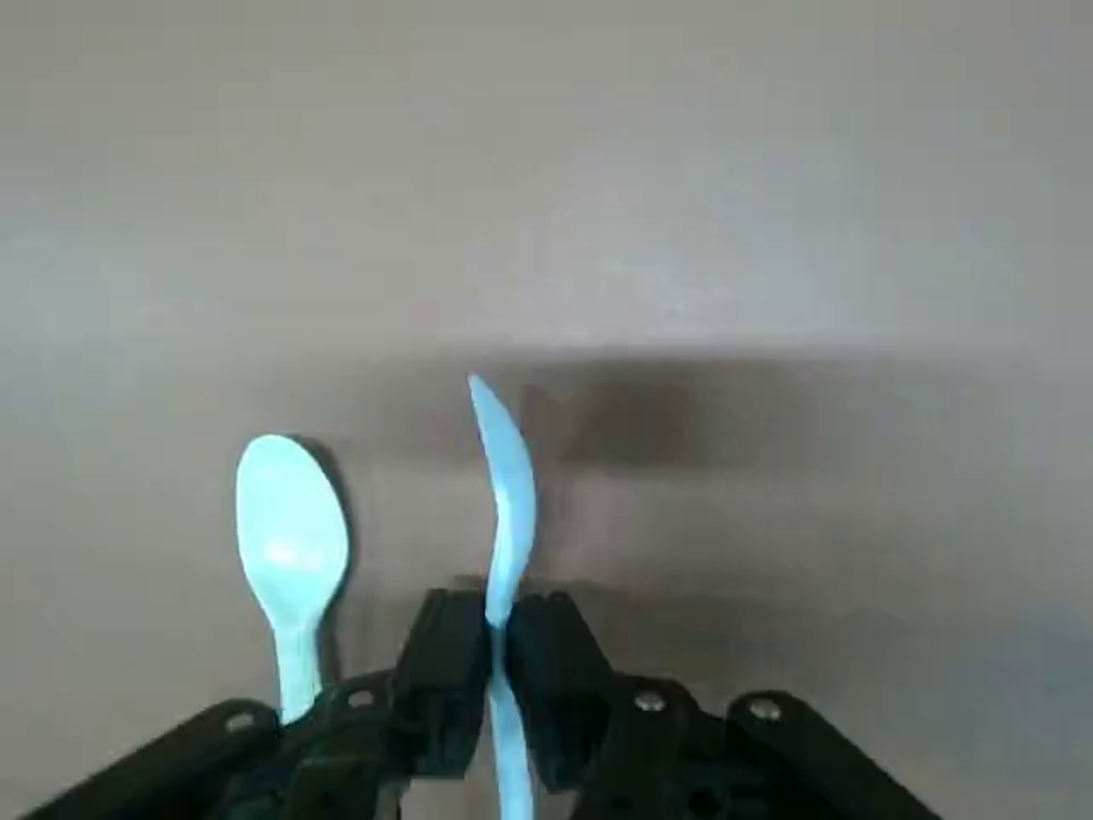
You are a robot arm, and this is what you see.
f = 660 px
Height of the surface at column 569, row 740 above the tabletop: 7 centimetres.
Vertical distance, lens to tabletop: 17 centimetres.
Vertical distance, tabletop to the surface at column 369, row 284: 0 centimetres.
